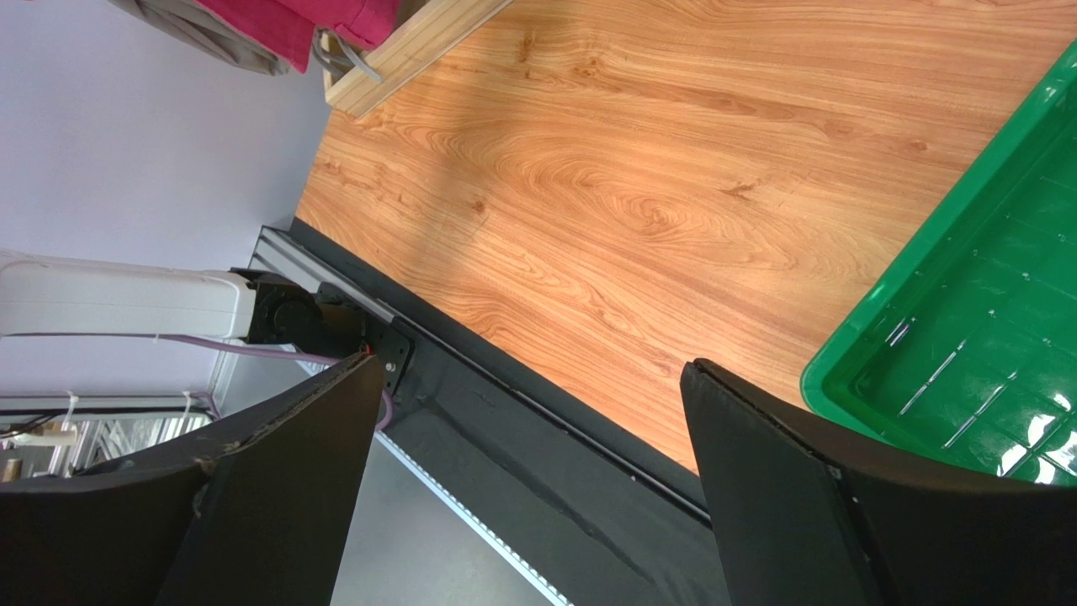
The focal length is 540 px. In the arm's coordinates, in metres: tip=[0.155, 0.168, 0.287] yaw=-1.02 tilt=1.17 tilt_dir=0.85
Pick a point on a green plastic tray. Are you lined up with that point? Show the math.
Green plastic tray: pixel (999, 342)
Where the gripper would land, going straight down: (769, 387)
Error right in the image ~ 0.126 m
Error up in the image ~ 0.021 m
Image right, in the arm's axes = (cos(yaw), sin(yaw)) = (cos(-1.02), sin(-1.02)) = (0.523, -0.852)
Image up, in the arm's axes = (-sin(yaw), cos(yaw)) = (0.852, 0.523)
Move = error right * image right + error up * image up = 0.126 * (0.523, -0.852) + 0.021 * (0.852, 0.523) = (0.084, -0.096) m
New position = tip + move = (0.155, 0.168) + (0.084, -0.096) = (0.239, 0.072) m
Distance to move = sqrt(0.084**2 + (-0.096)**2) = 0.128 m
Lined up (within 0.02 m)? 0.128 >= 0.02, so no
